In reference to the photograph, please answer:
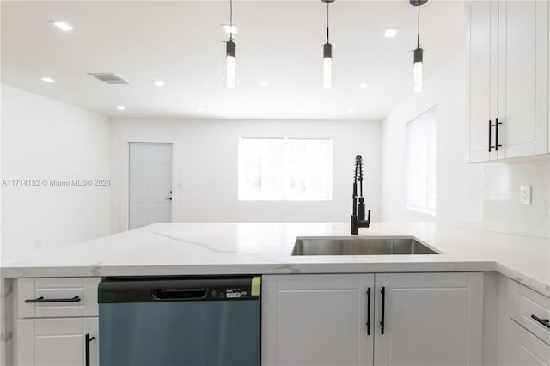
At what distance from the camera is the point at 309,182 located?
18.6 feet

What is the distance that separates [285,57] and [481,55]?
172cm

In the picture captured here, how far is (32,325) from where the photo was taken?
1014mm

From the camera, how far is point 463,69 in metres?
2.55

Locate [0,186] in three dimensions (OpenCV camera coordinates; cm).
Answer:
(-362, 4, 346)

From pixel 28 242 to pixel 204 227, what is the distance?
3.72 metres

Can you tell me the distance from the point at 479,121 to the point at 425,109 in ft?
6.60

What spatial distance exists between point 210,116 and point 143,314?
4754mm

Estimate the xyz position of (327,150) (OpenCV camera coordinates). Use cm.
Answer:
(114, -70, 566)

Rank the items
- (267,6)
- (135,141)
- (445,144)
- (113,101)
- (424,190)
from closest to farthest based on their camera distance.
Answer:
1. (267,6)
2. (445,144)
3. (424,190)
4. (113,101)
5. (135,141)

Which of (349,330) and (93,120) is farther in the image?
(93,120)

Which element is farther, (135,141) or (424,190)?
(135,141)

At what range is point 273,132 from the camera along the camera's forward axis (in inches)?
219

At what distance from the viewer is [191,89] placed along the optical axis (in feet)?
12.4

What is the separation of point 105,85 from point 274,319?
3.98m

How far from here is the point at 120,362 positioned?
3.37 ft

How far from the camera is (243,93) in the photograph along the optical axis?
3900 millimetres

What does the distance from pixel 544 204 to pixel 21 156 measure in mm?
5631

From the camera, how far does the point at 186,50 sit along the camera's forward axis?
2.62 metres

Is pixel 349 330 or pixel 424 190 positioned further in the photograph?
pixel 424 190

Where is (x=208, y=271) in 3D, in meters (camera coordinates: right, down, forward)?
(-0.26, 0.35, 1.03)

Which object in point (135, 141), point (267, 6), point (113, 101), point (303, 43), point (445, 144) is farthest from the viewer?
point (135, 141)

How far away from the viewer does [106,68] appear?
10.00ft
